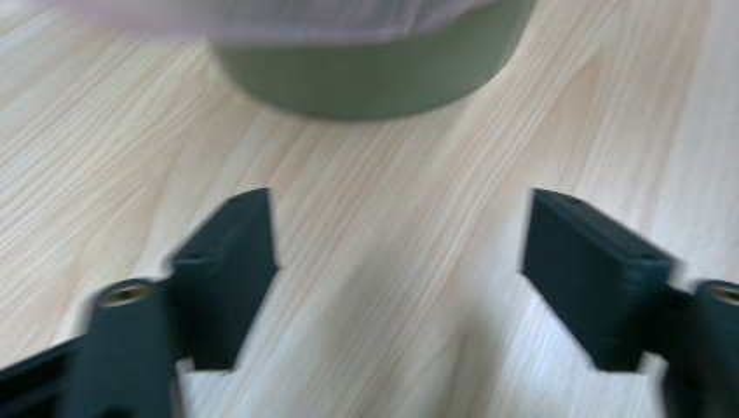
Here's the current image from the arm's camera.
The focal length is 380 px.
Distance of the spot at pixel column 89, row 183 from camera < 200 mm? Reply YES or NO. YES
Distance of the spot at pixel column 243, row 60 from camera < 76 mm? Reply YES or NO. NO
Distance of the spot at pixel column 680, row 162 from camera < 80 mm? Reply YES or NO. NO
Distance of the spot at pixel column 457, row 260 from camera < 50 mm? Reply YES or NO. NO
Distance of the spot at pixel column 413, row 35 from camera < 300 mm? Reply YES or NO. YES
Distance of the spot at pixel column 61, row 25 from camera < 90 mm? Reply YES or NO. NO
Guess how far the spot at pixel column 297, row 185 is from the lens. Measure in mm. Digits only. 150
